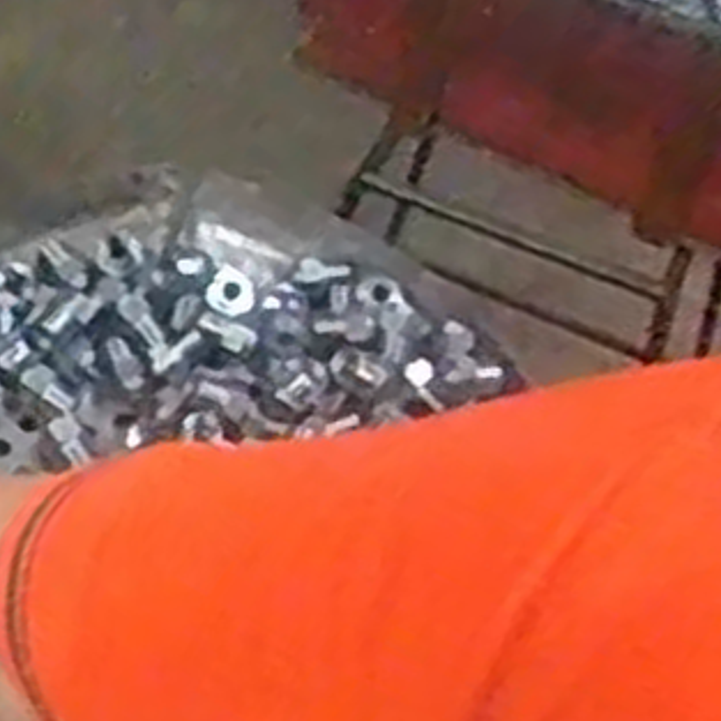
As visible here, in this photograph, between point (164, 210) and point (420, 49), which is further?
point (420, 49)

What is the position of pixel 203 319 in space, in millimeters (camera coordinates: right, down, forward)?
(-78, -21, 827)

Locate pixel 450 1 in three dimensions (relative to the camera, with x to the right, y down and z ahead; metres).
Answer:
(0.057, -0.229, 1.061)

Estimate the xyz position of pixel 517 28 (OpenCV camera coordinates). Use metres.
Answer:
(0.099, -0.211, 1.064)

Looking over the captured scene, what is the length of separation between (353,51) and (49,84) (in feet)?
3.710

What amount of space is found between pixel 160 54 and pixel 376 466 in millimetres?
1815

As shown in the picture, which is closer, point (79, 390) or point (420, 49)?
point (79, 390)

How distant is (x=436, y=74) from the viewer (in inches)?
43.90

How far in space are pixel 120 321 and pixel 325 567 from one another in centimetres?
49.0

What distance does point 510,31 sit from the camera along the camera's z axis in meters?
1.068

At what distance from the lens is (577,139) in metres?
1.132

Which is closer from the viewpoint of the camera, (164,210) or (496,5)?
(164,210)

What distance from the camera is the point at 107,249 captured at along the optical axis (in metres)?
0.849

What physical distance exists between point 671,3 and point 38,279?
44.8 cm

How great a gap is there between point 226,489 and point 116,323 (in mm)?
439

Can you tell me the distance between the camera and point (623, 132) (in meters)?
1.119

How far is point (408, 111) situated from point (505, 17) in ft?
0.361

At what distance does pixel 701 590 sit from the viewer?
275 millimetres

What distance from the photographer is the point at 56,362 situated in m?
0.814

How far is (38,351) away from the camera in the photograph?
81.2 cm

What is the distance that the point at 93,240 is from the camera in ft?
2.786
